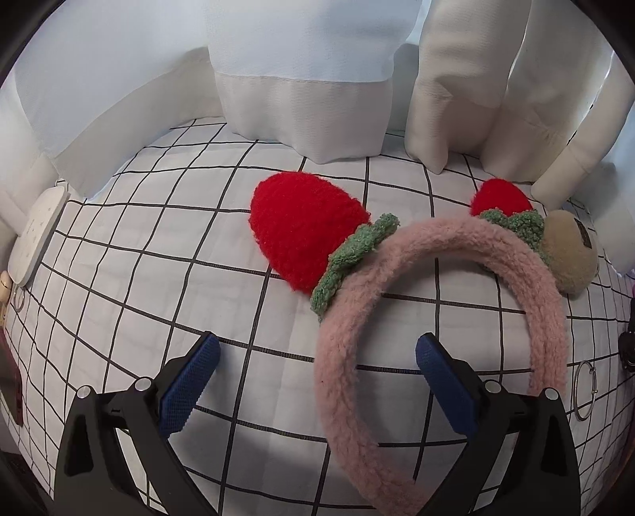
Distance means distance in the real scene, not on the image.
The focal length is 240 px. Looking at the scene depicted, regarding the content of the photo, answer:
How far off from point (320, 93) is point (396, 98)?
64mm

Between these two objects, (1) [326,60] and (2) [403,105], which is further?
(2) [403,105]

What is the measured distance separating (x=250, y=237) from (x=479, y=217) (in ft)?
0.432

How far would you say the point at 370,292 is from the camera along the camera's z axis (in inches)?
3.75

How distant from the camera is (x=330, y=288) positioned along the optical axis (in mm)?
94

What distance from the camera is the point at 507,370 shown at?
0.102 m

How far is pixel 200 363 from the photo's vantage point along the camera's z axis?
0.090m

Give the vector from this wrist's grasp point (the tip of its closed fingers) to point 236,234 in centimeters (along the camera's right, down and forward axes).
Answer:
(-4.9, -5.4, 1.2)

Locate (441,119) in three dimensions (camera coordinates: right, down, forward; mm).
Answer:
(85, -100, 129)

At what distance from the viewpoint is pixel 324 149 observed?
162 mm

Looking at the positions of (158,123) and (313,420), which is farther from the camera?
(158,123)

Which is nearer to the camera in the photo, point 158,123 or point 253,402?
point 253,402

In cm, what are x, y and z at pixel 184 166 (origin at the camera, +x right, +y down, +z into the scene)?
(-11.3, -8.4, 17.4)

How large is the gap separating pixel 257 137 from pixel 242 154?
0.96 inches

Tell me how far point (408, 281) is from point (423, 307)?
1.7cm

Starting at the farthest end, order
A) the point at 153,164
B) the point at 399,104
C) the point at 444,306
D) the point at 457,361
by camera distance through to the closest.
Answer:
the point at 153,164 > the point at 399,104 > the point at 444,306 > the point at 457,361

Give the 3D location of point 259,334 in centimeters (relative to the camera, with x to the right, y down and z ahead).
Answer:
(-2.9, 3.4, 11.6)

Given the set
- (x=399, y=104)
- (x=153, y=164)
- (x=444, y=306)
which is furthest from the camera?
(x=153, y=164)

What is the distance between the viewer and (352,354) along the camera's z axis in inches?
3.53

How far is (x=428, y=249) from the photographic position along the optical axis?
103 millimetres

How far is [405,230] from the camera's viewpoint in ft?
0.338

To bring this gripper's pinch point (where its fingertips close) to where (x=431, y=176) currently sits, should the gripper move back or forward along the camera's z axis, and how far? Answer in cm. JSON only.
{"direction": "forward", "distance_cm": 3.7}

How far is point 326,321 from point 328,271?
2.0 centimetres

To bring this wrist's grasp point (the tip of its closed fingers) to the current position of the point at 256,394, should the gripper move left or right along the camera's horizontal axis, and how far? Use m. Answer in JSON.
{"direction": "left", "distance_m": 0.029}

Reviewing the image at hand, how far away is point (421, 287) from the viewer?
0.127 m

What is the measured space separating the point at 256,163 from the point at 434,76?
14.0 cm

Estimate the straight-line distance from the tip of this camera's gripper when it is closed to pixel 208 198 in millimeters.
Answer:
115
